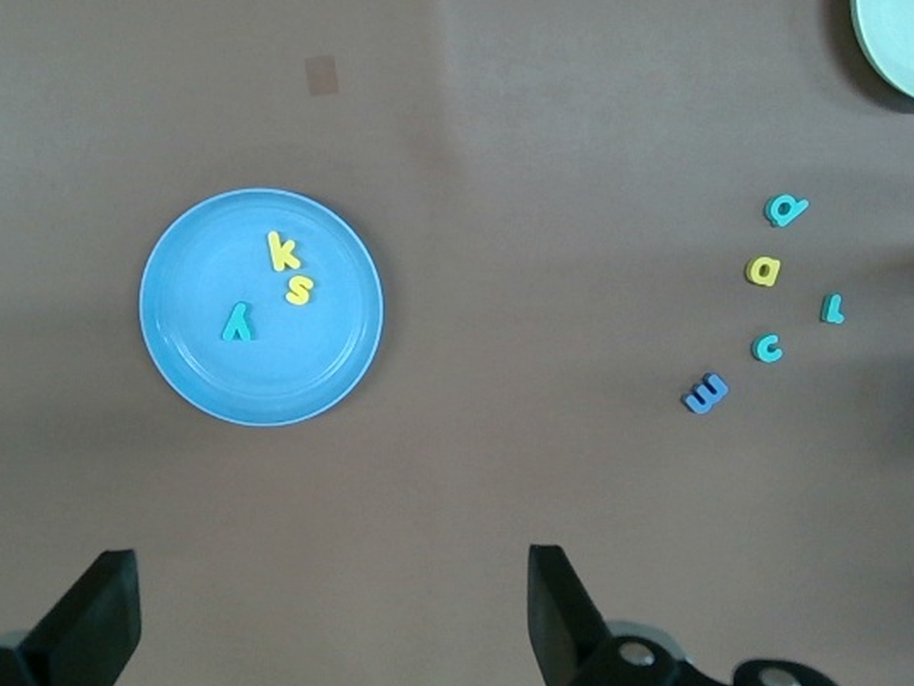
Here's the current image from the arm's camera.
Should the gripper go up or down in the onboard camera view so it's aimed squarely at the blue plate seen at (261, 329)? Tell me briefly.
Up, in its own frame.
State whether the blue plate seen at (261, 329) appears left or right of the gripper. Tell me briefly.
Left, no doubt.
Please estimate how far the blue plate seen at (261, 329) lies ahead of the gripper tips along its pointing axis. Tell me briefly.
Estimated 0.399 m.
